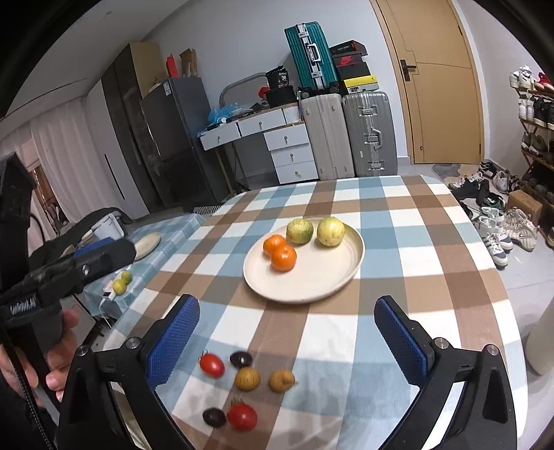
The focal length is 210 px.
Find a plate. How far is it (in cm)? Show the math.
Pixel: (322, 271)
Endpoints: (245, 279), (363, 244)
Size in the image = sqrt((363 - 245)^2 + (279 - 244)^2) = 123 px
Real size ≈ 20.3 cm
Distance = focal length * real size / size in the image = 210 * 20.3 / 123 = 34.7 cm
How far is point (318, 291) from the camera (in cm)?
30.5
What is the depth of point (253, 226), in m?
0.538
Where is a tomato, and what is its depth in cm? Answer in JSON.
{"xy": [241, 416], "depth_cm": 15.4}
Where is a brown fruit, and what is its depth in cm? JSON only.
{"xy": [247, 380], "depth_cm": 19.6}
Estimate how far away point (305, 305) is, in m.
0.295
